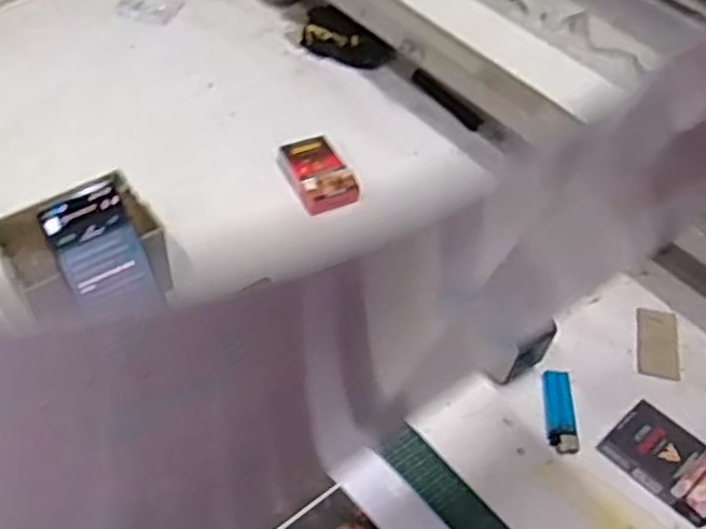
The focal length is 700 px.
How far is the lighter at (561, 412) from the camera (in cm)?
63.8
